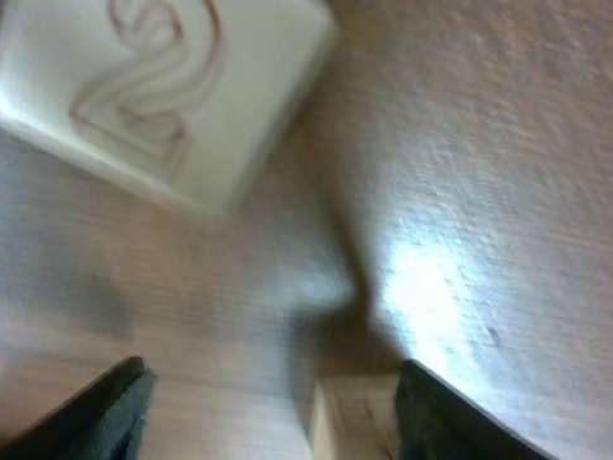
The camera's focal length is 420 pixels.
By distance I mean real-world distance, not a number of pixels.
The segment joining the point at (548, 427) and the point at (111, 390) has a length of 13.5cm.
From where the picture was taken, the point at (238, 128) is about 8.2cm away.
From where the picture was taken, the point at (368, 178) is about 9.1cm away.
